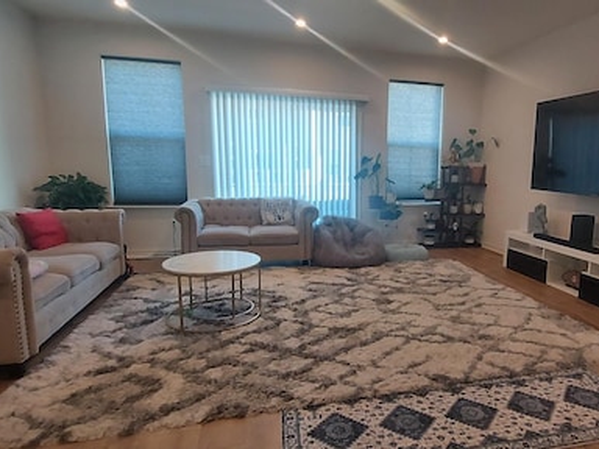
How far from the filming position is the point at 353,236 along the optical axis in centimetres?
491

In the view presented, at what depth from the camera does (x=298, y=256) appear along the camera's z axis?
4.68m

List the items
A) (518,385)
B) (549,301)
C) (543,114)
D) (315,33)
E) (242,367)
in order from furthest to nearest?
(315,33) → (543,114) → (549,301) → (242,367) → (518,385)

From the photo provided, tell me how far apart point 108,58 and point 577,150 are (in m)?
5.30

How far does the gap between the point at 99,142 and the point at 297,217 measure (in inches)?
100.0

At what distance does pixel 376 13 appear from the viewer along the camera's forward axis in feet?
13.5

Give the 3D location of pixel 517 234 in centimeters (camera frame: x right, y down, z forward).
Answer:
(245, 12, 428)

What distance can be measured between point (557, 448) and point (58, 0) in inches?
217

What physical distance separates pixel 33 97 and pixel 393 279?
437 centimetres

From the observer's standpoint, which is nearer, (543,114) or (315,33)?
(543,114)

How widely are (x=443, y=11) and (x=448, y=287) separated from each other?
8.94 ft

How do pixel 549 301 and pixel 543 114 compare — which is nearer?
pixel 549 301

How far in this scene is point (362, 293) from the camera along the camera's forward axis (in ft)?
12.2

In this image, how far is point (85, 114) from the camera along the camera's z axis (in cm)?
532

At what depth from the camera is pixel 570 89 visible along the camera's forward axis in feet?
13.2

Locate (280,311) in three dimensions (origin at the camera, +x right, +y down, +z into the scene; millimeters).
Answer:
(-128, 687, 3345)

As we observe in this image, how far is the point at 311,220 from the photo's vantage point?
464cm

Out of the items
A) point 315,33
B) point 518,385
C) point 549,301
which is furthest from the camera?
point 315,33

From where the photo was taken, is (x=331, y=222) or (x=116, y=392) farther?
(x=331, y=222)

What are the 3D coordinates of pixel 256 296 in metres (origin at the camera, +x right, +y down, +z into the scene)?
(-0.34, 0.63, 3.70)

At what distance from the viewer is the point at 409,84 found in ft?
18.6

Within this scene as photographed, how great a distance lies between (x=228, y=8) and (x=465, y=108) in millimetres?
3425

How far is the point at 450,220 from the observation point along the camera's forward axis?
5.72 m
